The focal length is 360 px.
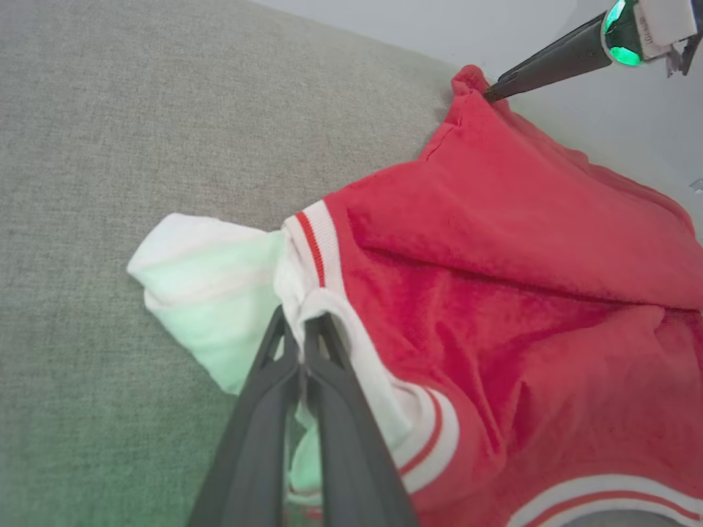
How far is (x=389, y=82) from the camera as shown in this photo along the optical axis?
0.854 feet

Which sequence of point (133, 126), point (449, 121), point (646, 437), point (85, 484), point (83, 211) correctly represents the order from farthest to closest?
point (449, 121) → point (646, 437) → point (133, 126) → point (83, 211) → point (85, 484)

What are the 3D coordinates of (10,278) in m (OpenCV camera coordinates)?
(-0.111, 0.005, 0.103)

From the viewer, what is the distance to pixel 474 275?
192 millimetres

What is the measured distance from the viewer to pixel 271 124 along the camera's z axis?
18.4cm

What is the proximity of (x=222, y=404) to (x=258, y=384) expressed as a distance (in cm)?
5.7

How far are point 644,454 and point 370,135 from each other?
21.1 centimetres

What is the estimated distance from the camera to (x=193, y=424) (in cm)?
11.0

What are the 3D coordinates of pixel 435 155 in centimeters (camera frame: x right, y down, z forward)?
(5.1, -6.7, 22.8)

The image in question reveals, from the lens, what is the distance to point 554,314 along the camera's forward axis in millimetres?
205

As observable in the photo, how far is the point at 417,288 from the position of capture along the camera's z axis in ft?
0.550

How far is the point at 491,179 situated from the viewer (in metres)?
0.242

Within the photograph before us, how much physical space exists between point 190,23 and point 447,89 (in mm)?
195

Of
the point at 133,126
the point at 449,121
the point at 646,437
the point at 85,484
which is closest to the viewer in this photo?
the point at 85,484

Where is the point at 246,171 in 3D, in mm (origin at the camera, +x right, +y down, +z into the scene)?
(-49, -43, 162)

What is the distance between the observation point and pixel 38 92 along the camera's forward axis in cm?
13.9

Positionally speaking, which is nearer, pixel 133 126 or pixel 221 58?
pixel 133 126

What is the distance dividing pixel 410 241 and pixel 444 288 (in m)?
0.028

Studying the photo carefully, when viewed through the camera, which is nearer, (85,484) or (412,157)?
(85,484)

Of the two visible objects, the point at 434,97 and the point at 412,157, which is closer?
the point at 412,157

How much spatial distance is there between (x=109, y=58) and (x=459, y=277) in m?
0.212

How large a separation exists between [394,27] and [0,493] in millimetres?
651

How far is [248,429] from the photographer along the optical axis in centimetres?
6.1
